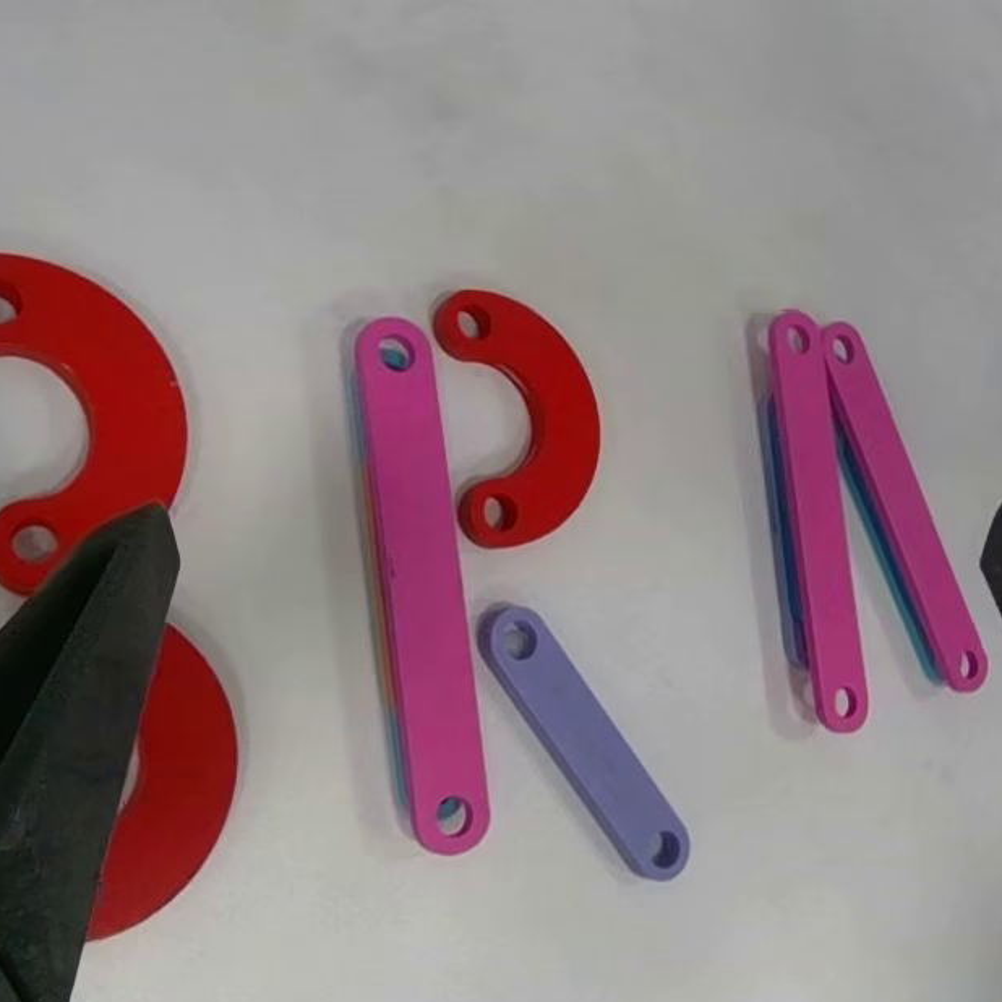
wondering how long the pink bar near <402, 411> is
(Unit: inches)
roughly 5.2 in
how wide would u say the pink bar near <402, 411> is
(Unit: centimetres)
roughly 2.0 cm
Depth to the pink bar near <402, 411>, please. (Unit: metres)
roughly 0.257 m
